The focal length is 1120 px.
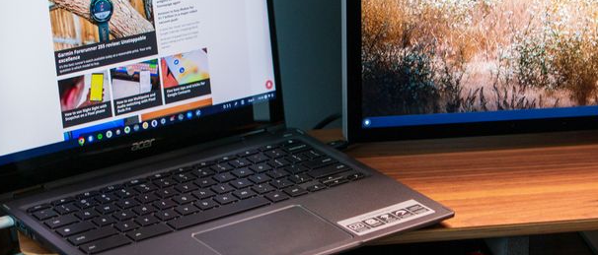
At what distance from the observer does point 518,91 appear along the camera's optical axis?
128 centimetres

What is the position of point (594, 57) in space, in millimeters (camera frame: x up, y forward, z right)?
(81, 1277, 340)

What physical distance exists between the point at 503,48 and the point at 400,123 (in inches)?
5.8

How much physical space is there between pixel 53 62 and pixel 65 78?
0.07 feet

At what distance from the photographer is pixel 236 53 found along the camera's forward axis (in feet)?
4.12

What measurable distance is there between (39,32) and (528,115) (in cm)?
55

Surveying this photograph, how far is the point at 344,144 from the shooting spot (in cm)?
133

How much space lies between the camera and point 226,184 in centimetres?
118

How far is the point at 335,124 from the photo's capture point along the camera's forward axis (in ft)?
4.88

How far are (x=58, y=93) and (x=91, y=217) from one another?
14cm

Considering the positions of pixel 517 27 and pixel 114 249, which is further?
pixel 517 27

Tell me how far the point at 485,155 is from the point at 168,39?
39cm

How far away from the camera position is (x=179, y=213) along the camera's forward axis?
44.3 inches

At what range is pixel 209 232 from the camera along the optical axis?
1.08 m

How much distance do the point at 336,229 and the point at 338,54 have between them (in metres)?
0.42

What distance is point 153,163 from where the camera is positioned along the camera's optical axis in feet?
4.06

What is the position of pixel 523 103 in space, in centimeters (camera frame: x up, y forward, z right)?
(3, 129, 26)

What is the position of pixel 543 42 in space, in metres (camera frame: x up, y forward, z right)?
(0.10, 1.26, 0.28)

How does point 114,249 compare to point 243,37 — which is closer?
point 114,249

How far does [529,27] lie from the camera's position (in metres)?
1.26
